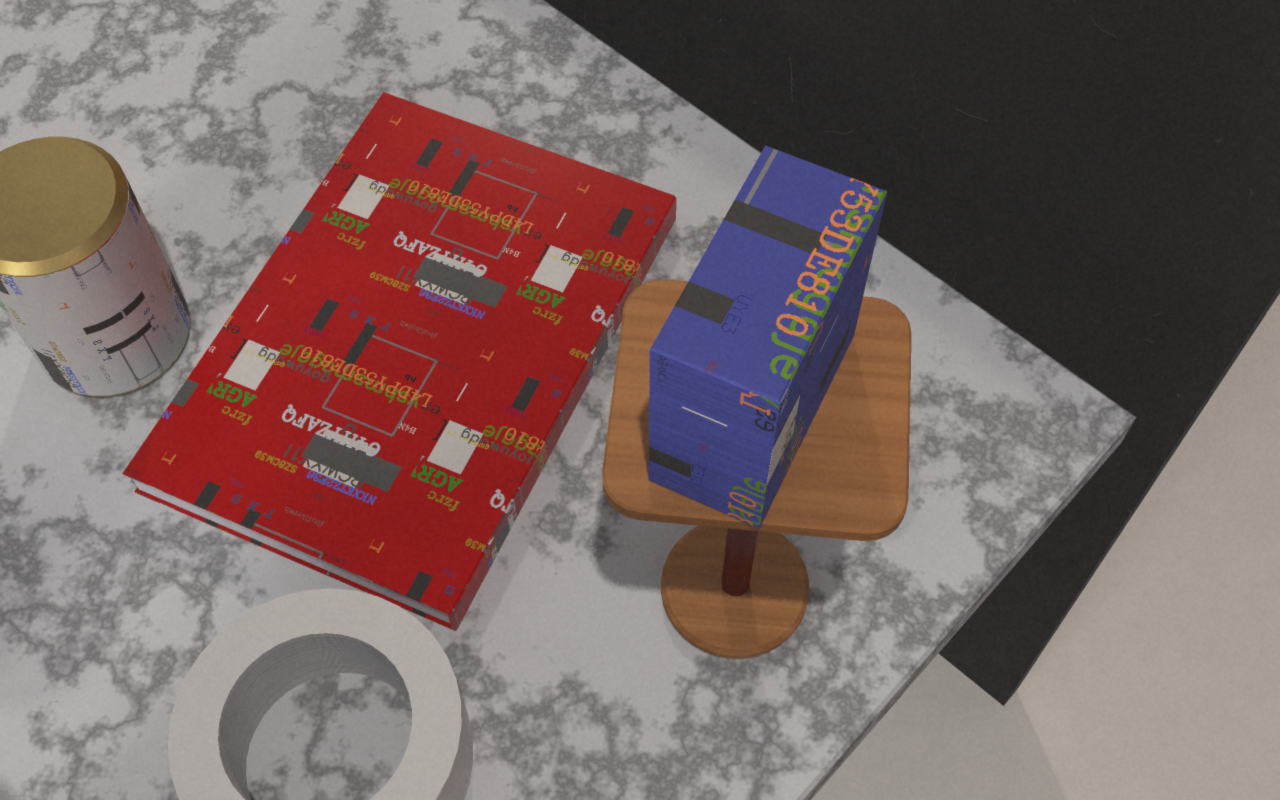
Hey, how wide's the book? I need it in cm.
17.1cm.

Depth reading at the book? I need it in cm.
71.3cm.

